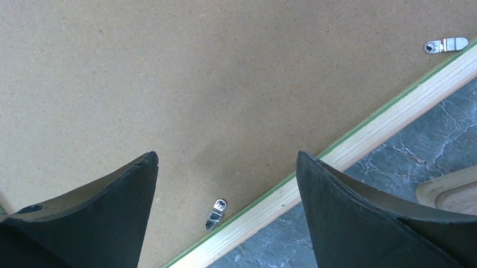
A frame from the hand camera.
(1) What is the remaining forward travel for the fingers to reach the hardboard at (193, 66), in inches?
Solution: ~2.7 in
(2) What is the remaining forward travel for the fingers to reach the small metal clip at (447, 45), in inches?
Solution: ~2.3 in
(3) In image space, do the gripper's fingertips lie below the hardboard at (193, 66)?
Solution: Yes
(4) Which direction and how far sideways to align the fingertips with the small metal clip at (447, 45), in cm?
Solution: 13.1 cm to the right
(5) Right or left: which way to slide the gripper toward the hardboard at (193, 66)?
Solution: Left
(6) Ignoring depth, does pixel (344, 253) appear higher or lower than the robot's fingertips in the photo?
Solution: Lower
